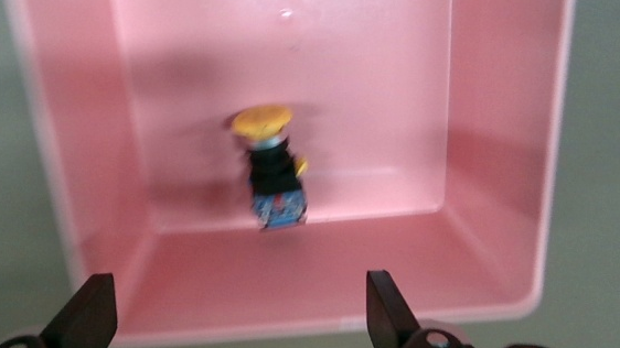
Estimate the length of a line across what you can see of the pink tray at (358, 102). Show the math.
Physical size ≈ 24.7 cm
Edges: (32, 102), (560, 102)
Apparent size = 560 - 32 = 528 px
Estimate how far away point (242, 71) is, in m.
0.29
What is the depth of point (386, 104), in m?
0.30
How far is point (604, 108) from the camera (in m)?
0.30
